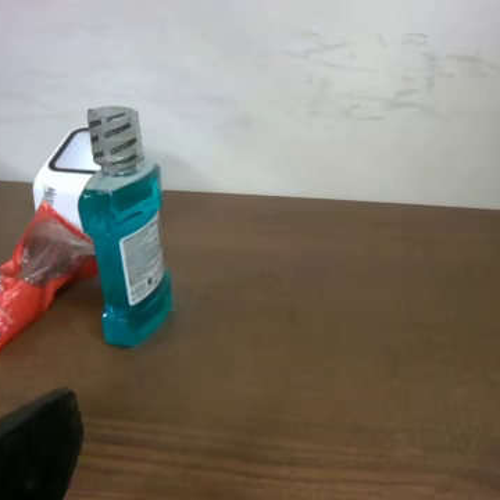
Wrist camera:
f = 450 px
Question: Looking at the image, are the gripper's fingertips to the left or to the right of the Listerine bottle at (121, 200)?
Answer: right

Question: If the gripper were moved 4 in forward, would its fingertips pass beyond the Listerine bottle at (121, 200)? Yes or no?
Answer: no

